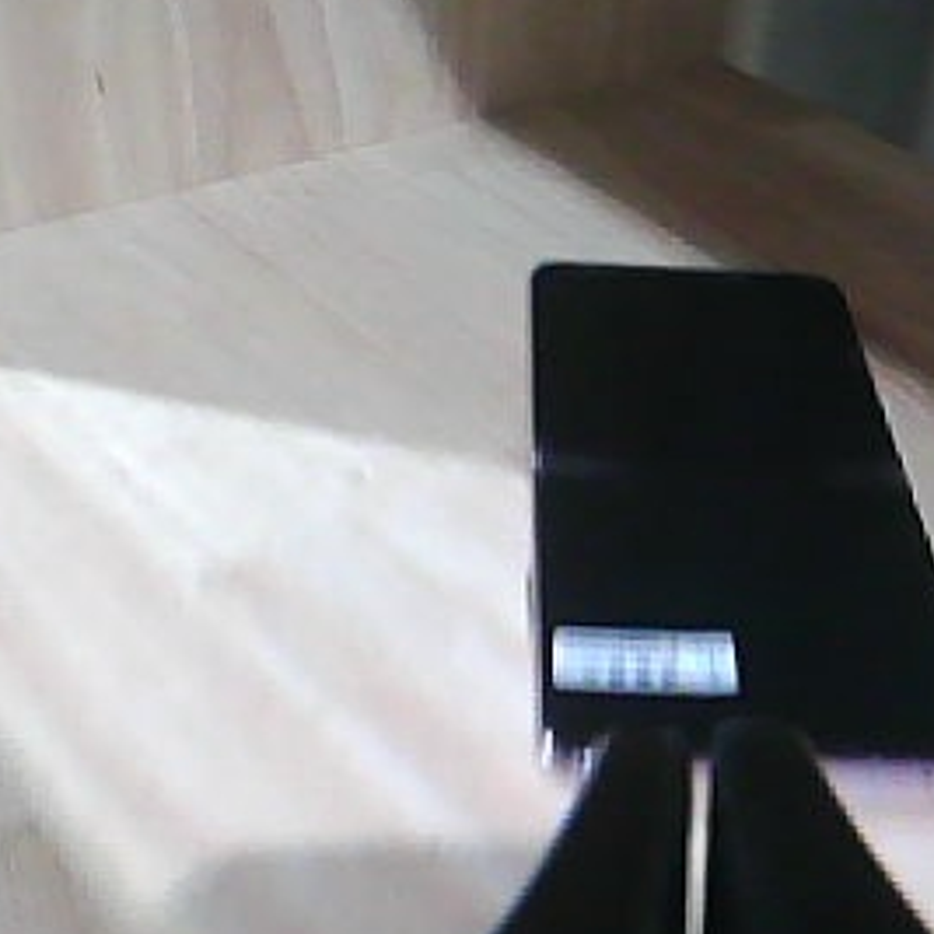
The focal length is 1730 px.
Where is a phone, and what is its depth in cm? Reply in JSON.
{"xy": [732, 547], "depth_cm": 32.7}
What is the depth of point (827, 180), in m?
0.49
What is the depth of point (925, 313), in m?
0.43
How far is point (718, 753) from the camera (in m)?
0.11
